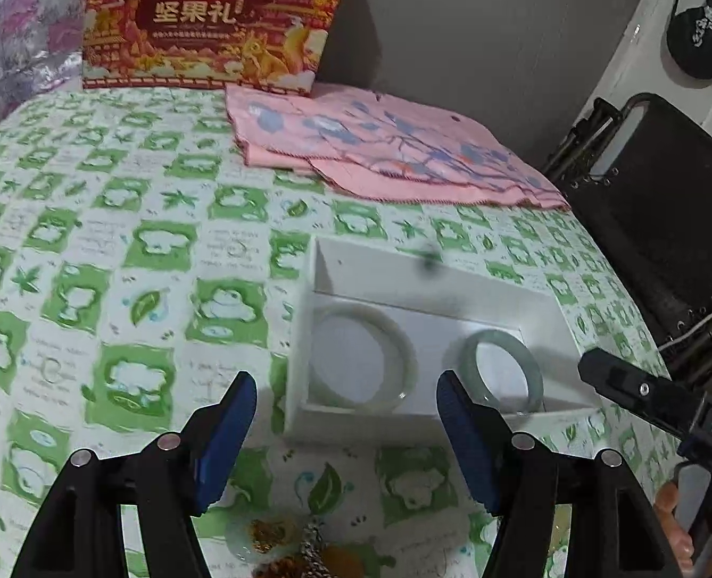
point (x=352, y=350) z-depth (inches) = 7
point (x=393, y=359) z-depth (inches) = 7
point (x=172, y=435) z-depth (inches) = 3
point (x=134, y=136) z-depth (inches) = 10
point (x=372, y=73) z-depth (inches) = 23
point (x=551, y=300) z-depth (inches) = 8
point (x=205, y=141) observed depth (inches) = 11
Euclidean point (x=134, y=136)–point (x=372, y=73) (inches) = 20
